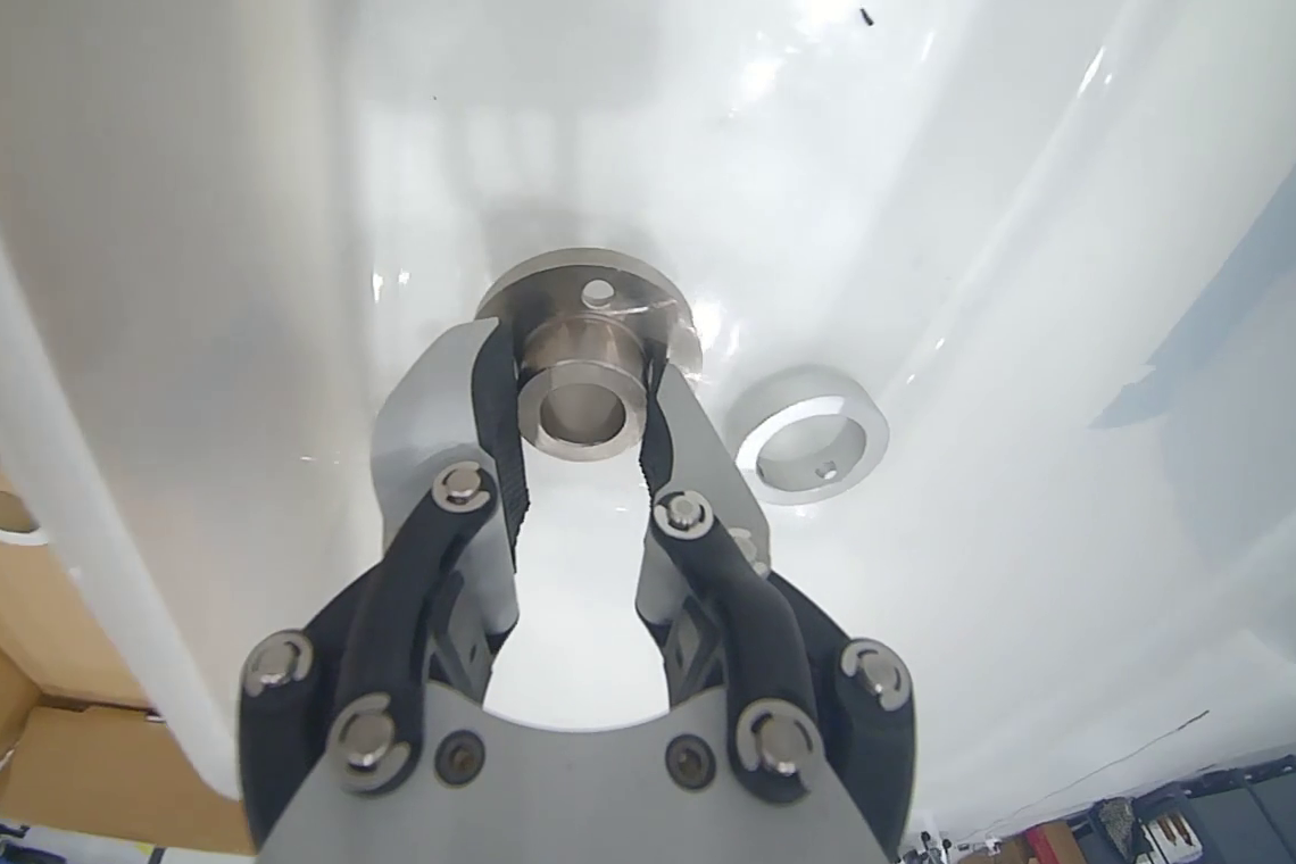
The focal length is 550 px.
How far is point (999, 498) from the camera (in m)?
0.221
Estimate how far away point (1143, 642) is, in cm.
34.6
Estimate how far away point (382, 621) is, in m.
0.072
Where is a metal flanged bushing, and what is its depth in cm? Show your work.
Location: (590, 316)
Edges: (560, 251), (632, 445)
Span in the image = sqrt((632 - 560)^2 + (445 - 251)^2) = 207 px
Physical span: about 5.2 cm
Distance = focal length * physical span / span in the image = 550 * 5.2 / 207 = 13.8 cm
